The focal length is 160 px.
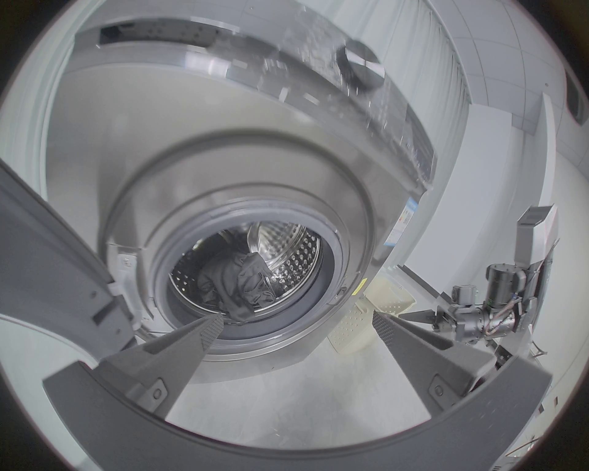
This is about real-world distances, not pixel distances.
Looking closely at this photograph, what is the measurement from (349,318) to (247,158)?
0.718 meters

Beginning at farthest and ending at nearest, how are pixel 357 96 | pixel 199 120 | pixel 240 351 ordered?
pixel 240 351, pixel 357 96, pixel 199 120

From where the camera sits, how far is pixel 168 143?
0.096m

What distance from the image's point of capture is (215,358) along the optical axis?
0.290 metres

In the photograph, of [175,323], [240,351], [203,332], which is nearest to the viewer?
[203,332]

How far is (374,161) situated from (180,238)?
0.810 feet

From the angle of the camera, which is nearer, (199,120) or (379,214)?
(199,120)

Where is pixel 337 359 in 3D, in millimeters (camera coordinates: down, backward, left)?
(596, -625, -212)

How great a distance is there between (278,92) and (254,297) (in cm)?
38.3

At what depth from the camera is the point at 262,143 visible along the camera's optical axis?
0.132 meters

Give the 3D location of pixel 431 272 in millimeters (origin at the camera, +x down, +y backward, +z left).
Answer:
(520, -1759, -1919)

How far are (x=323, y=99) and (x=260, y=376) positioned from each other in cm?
75.5

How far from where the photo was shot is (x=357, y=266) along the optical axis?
315mm

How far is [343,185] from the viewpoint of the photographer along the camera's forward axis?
0.637ft

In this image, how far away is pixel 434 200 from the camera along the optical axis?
1.581m

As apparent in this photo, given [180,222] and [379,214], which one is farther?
[379,214]

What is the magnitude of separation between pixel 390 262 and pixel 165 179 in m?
2.208

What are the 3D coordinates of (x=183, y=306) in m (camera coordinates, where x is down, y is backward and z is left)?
(0.135, -0.250, 0.208)

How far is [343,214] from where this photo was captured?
0.225 m

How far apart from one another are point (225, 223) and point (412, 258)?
262.9cm

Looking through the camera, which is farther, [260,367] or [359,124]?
[260,367]

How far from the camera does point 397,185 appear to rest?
0.229 m

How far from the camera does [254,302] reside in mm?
364
